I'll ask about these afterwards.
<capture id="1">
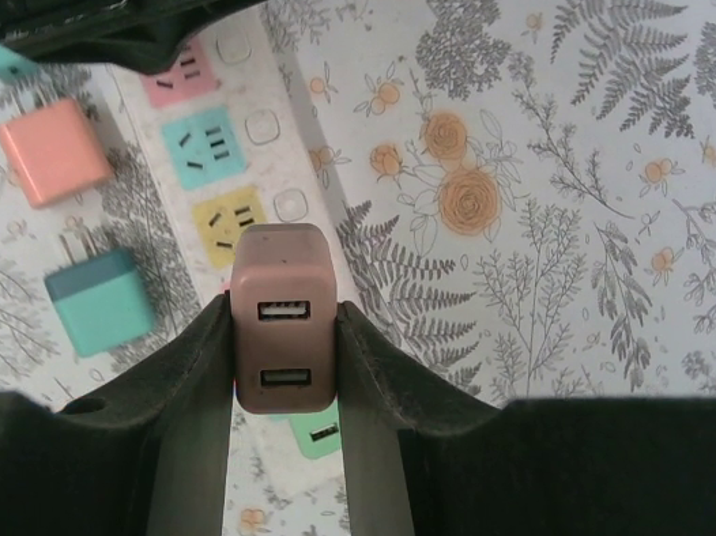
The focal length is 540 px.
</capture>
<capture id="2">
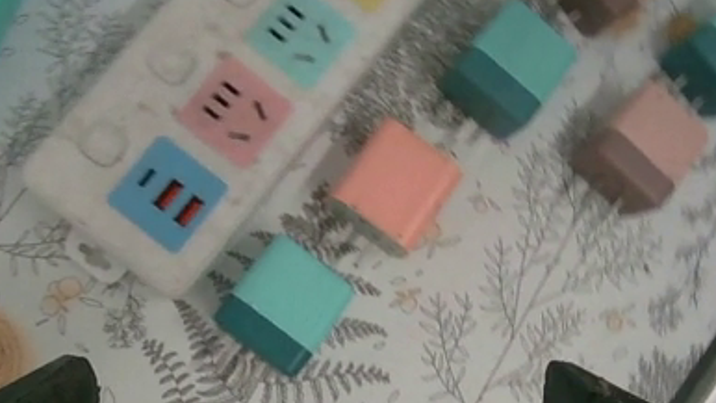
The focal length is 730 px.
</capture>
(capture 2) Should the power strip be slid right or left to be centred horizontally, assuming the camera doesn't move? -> Right
